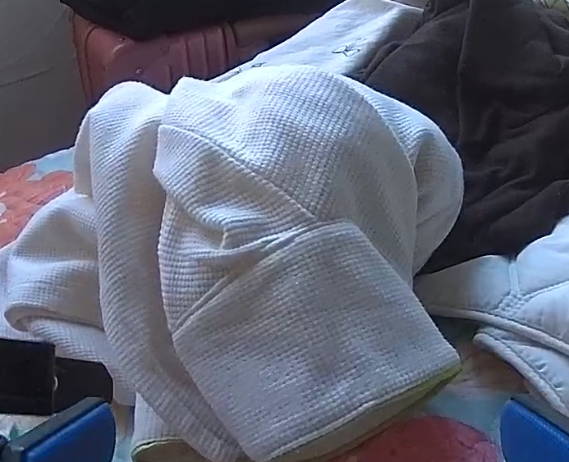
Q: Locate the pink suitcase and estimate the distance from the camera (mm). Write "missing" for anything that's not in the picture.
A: (x=165, y=47), 583 mm
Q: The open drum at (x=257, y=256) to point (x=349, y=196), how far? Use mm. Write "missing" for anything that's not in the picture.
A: missing
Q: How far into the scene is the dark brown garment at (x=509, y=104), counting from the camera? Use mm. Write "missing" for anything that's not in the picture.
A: 410 mm
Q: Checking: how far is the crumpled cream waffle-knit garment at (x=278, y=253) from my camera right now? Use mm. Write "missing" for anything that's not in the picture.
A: 245 mm
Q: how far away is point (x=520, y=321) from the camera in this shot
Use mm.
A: 288 mm
